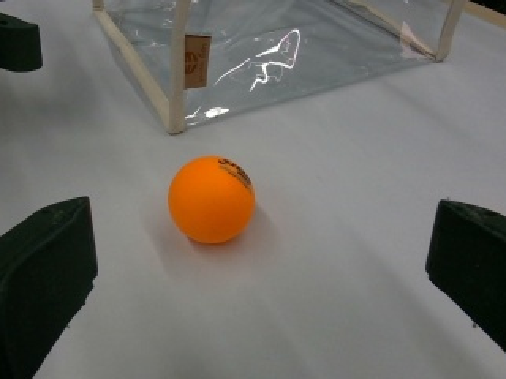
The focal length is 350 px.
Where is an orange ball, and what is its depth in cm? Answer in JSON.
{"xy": [211, 198], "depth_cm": 14.3}
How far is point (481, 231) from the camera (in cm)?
7.3
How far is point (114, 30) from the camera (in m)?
0.299
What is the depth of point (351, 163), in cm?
20.7
